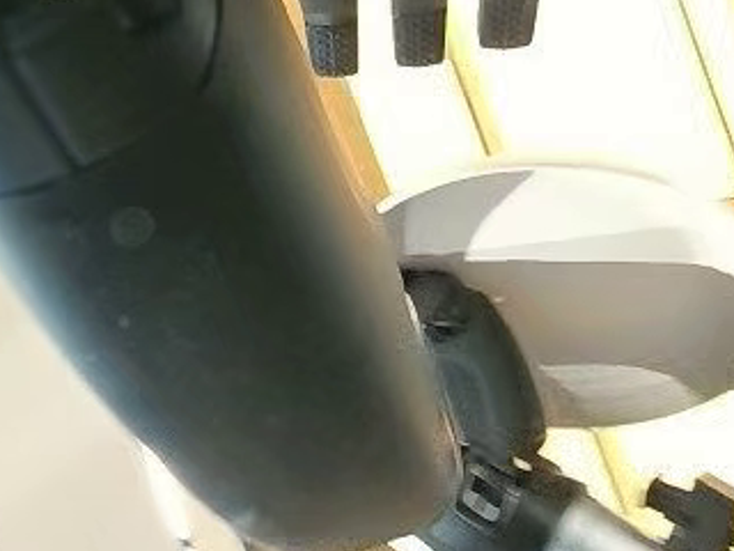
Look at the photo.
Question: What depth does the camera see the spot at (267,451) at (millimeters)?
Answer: About 77 mm from the camera.

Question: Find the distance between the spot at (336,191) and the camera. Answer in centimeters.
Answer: I'd say 7.0 cm.

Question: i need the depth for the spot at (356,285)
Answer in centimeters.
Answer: Roughly 7.5 cm.

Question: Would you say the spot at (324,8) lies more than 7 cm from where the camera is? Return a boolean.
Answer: true

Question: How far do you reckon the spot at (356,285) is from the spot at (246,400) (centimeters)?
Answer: It's about 1.6 cm.

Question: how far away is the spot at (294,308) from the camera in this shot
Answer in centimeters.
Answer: Roughly 6.8 cm from the viewpoint.

